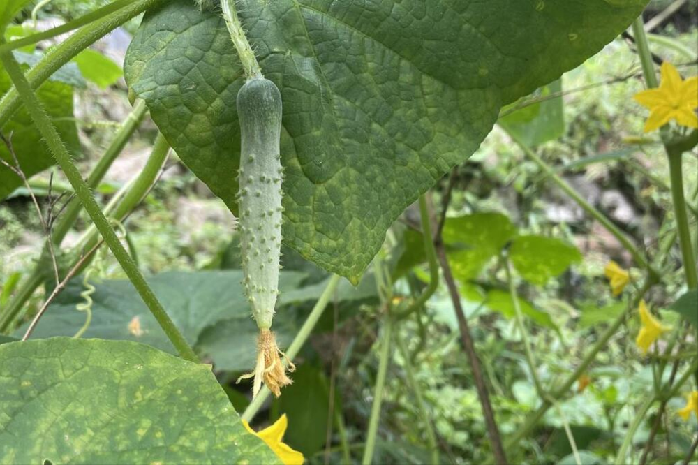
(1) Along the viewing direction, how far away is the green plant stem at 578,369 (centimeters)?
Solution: 40.9 cm
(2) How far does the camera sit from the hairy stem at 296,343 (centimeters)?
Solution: 36.4 cm
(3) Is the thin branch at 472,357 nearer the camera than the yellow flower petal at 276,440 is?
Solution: No
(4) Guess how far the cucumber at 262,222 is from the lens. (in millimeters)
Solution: 264 mm
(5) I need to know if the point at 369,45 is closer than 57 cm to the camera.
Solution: Yes
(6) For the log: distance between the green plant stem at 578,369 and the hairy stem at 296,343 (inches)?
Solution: 5.0 in
